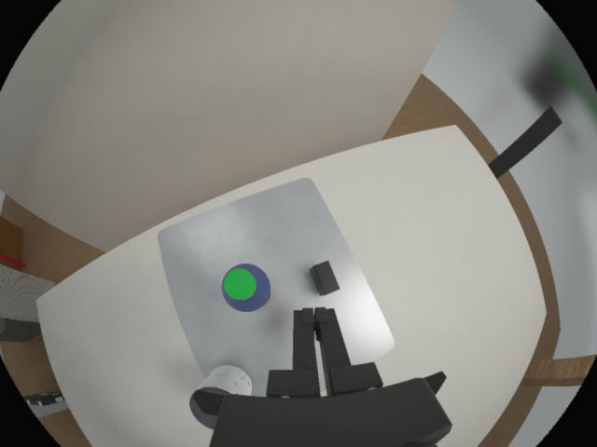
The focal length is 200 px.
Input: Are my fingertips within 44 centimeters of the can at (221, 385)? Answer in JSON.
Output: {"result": true}
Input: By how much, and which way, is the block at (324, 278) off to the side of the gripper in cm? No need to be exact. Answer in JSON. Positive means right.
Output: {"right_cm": 3}
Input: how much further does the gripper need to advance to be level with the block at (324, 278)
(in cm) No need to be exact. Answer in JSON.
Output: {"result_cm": 17}
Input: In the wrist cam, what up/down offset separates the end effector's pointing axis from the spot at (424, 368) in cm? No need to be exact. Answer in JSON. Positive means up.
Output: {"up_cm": -27}
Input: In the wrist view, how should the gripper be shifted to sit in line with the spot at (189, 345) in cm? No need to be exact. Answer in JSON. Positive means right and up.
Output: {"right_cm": -20, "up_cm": -16}
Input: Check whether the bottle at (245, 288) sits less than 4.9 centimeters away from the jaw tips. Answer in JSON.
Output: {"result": false}
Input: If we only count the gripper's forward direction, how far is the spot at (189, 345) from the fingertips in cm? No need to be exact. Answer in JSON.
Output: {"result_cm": 11}
